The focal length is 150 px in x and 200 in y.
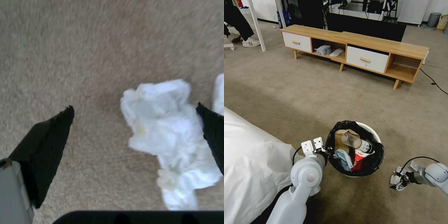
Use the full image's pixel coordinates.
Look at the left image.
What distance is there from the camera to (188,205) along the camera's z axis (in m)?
0.12

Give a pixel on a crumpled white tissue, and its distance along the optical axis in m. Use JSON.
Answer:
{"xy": [167, 130], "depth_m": 0.122}

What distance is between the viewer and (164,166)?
13.0 cm

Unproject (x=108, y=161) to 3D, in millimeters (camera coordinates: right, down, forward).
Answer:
(-3, 35, 146)

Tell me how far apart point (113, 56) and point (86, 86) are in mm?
34

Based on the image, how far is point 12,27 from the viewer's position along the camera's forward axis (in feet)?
0.51

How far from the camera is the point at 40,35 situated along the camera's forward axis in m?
0.15

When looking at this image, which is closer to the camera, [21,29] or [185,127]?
[185,127]

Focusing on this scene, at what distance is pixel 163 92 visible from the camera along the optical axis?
128 millimetres

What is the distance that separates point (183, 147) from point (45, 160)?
0.10 m

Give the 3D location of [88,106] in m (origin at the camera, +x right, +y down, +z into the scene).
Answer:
(-0.022, -0.004, 0.147)

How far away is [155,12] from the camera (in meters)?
0.14

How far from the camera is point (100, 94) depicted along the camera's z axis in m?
0.14

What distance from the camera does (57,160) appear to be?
10.0 centimetres

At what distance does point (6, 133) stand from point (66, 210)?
0.08m

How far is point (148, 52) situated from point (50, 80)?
0.10 metres

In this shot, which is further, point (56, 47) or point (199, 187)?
point (56, 47)
